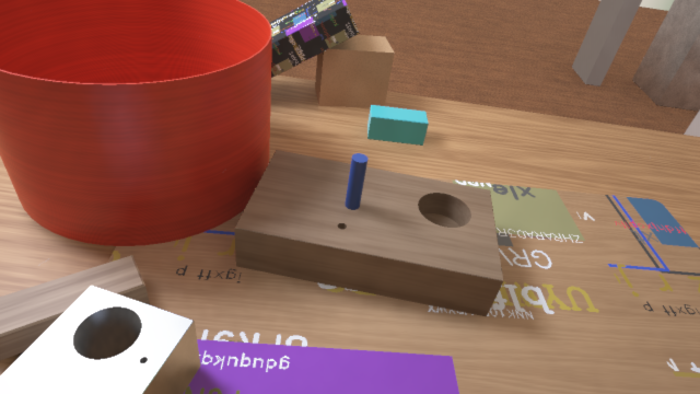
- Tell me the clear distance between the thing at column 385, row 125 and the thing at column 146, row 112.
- 4.7 in
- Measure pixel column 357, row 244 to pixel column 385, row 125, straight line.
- 8.7 in
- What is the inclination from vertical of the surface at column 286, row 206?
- 90 degrees
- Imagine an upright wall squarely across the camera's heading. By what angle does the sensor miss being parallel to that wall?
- 38 degrees
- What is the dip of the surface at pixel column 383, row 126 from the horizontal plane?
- 90 degrees
